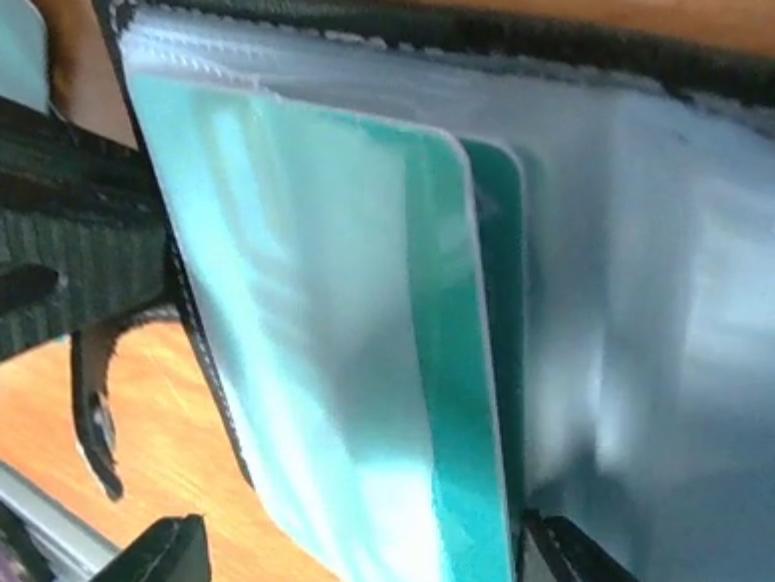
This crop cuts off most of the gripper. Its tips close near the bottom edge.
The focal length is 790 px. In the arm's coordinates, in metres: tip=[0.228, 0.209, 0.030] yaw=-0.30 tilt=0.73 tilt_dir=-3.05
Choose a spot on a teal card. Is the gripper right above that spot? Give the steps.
Teal card: at (324, 325)
Going straight down, the gripper lands at: (420, 494)
Error right in the picture ≈ -0.016 m
Error up in the picture ≈ 0.020 m
Picture right, in the arm's axes = (cos(yaw), sin(yaw)) = (cos(-0.30), sin(-0.30)) = (0.955, -0.296)
Picture up, in the arm's axes = (-sin(yaw), cos(yaw)) = (0.296, 0.955)
Move = error right · picture right + error up · picture up = -0.016 · (0.955, -0.296) + 0.020 · (0.296, 0.955) = (-0.009, 0.024) m
New position = tip + move = (0.228, 0.209) + (-0.009, 0.024) = (0.219, 0.233) m
Distance to move = √((-0.009)² + 0.024²) = 0.026 m
Lined up (within 0.02 m)? 0.026 ≥ 0.02, so no
